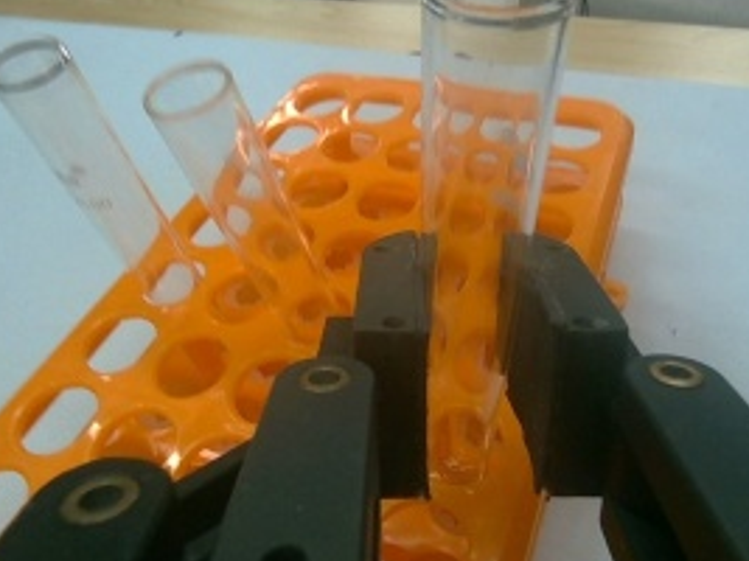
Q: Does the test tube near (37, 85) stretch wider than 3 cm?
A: No
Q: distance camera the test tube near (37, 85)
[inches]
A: Roughly 4.3 in
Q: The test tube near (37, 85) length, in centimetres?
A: Roughly 6.9 cm
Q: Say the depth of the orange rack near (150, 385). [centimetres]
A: Roughly 14.6 cm
